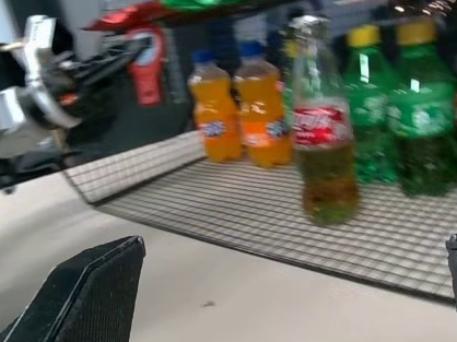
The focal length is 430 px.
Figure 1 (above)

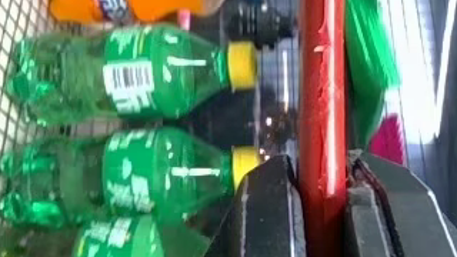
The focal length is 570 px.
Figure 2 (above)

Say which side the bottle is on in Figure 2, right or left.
left
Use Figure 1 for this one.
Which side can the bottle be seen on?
right
